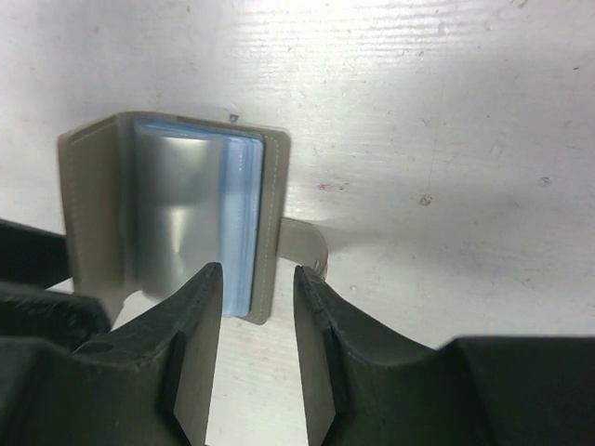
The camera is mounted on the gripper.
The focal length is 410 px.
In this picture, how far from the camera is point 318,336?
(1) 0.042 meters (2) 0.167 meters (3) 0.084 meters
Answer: (3) 0.084 meters
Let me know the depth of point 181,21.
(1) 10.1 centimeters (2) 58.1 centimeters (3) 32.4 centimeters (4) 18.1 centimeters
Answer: (4) 18.1 centimeters
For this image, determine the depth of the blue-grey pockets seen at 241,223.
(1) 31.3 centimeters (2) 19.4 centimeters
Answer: (2) 19.4 centimeters
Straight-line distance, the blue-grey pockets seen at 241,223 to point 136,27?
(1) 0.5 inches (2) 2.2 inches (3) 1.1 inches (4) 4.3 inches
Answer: (4) 4.3 inches
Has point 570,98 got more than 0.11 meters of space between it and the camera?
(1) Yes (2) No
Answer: (1) Yes
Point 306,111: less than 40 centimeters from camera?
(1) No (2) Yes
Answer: (2) Yes
